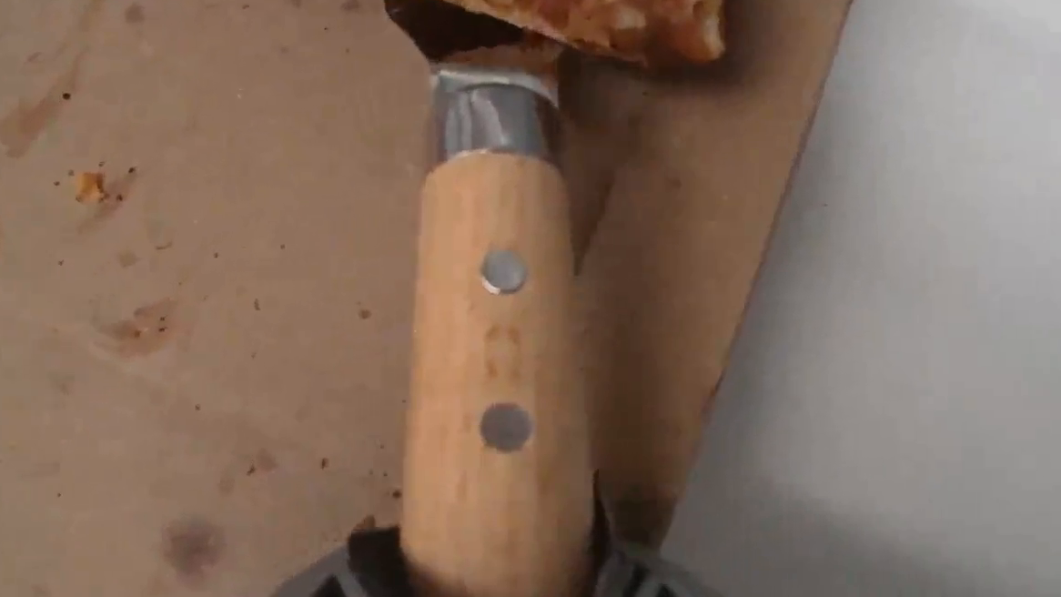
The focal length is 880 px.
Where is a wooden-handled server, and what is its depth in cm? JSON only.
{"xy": [499, 445], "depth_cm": 9.7}
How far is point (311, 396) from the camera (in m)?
0.15
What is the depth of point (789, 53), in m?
0.14
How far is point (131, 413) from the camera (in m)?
0.15
